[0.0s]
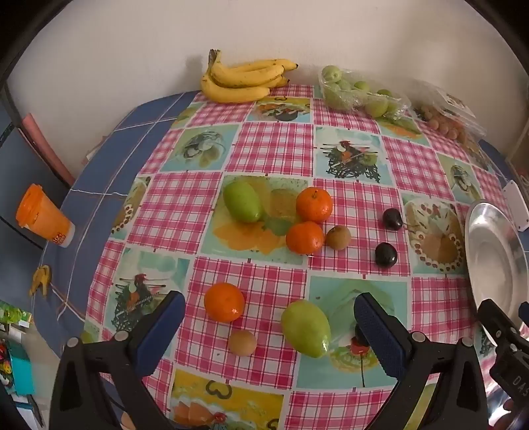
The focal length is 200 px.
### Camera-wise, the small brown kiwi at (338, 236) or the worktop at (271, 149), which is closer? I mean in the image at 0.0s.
the small brown kiwi

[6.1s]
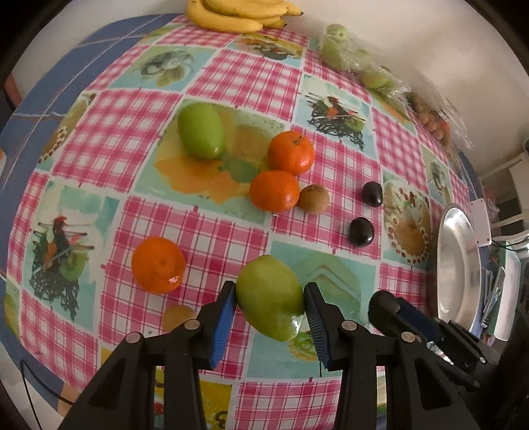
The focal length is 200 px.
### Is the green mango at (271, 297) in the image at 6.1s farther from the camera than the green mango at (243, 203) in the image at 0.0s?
no

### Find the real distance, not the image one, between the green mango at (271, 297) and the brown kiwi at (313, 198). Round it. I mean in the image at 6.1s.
0.09 m

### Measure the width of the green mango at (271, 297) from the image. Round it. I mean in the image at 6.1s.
0.04 m

